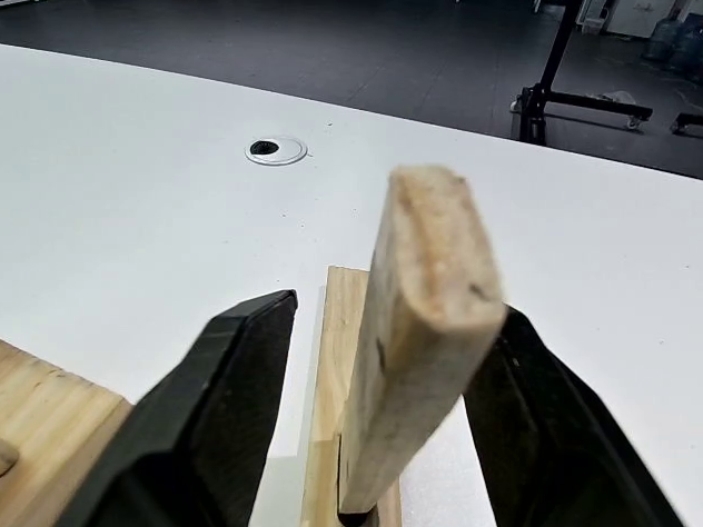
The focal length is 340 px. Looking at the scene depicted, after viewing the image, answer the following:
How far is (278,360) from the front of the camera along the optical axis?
3.45 inches

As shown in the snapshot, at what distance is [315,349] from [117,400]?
0.090 meters

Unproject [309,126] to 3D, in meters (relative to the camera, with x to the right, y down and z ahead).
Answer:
(-0.045, -0.150, 0.378)

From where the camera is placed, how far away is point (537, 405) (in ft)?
0.185

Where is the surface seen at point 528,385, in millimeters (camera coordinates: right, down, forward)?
(32, 22, 59)

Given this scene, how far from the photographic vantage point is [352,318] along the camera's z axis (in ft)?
0.568

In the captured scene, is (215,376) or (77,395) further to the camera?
(77,395)

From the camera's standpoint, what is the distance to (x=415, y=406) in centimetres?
5.6

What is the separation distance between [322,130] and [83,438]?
0.332 m

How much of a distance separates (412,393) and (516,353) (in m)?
0.025

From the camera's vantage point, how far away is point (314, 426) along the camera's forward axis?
134mm

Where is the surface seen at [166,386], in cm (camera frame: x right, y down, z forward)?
(-3.2, 2.1, 5.7)

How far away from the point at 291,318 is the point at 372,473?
45 mm

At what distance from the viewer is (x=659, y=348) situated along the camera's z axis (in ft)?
0.638

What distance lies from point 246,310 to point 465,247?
0.164ft

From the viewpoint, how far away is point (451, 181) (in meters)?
0.065

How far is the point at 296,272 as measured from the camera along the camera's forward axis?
226 mm

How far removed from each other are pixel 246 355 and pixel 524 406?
0.172 ft

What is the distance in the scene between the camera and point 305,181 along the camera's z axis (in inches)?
11.95

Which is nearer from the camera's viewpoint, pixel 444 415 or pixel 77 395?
pixel 444 415
